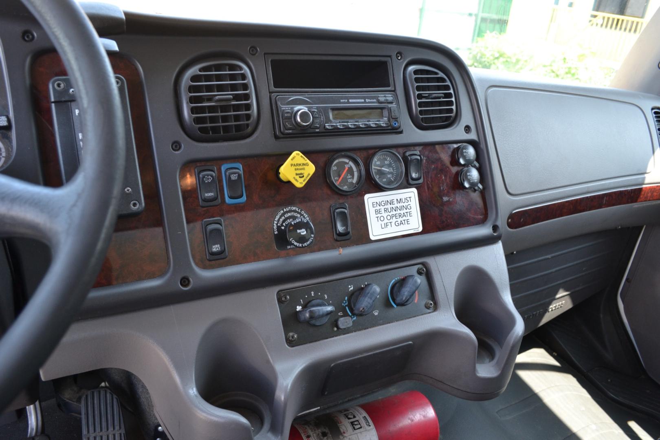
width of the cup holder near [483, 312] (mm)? 81 millimetres, roughly.
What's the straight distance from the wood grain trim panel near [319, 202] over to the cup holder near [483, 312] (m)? roughly 0.352 metres
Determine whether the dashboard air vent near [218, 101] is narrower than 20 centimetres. Yes
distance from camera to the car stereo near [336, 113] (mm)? It's roughly 984 millimetres from the lens.
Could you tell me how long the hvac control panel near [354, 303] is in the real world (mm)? 219 millimetres or so.
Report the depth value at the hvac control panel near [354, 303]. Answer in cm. Depth: 98.8 centimetres.
